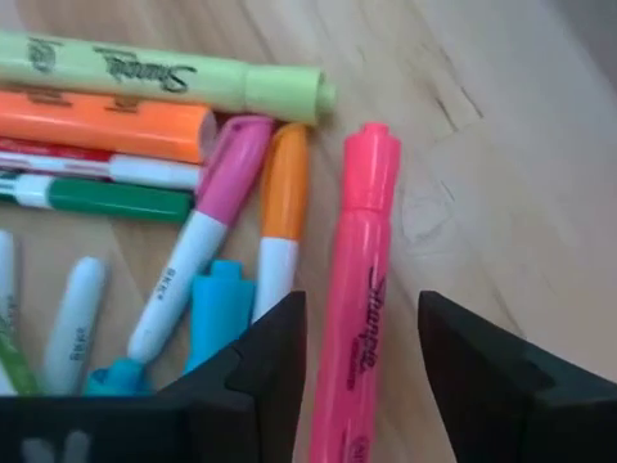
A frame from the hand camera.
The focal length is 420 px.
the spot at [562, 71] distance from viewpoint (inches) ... 5.6
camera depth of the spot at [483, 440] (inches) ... 2.8
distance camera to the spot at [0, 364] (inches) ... 4.5
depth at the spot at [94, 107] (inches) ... 5.4
